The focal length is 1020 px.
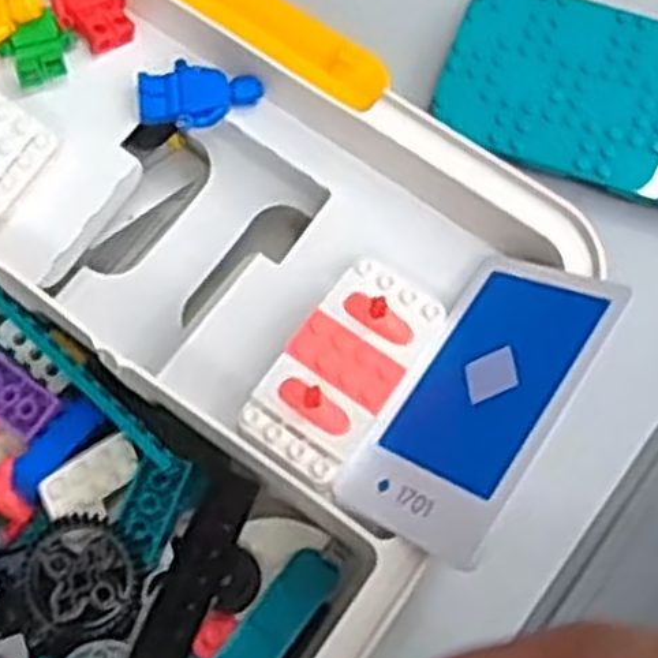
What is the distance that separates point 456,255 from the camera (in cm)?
31.5

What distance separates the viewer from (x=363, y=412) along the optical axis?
0.949ft

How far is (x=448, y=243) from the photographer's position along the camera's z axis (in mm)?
316

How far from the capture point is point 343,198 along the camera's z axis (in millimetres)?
321

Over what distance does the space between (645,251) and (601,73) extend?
69 mm

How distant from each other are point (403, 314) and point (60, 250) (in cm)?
10.7

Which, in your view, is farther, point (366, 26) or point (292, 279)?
point (366, 26)

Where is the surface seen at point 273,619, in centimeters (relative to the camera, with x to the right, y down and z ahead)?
(-1.6, 8.3, 31.6)

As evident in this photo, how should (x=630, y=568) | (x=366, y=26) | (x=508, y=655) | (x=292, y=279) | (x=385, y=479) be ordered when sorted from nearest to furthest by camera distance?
(x=508, y=655) → (x=385, y=479) → (x=292, y=279) → (x=630, y=568) → (x=366, y=26)

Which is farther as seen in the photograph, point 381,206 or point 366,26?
point 366,26

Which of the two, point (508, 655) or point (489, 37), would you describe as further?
point (489, 37)

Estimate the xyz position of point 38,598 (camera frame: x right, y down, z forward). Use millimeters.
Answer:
(-85, 78, 314)

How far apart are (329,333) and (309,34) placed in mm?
103

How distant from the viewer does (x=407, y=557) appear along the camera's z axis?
268 mm

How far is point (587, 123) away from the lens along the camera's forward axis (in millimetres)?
373

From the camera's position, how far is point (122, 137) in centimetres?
32.2

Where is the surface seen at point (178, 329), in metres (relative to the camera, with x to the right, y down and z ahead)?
(-0.048, 0.000, 0.331)

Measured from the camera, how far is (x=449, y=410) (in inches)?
11.23

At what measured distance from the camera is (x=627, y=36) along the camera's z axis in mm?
385

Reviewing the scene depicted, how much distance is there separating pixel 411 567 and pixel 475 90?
18.9cm

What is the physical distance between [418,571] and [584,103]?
0.196m

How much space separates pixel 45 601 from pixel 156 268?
0.345 feet

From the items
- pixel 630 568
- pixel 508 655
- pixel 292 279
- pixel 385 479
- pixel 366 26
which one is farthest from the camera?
pixel 366 26
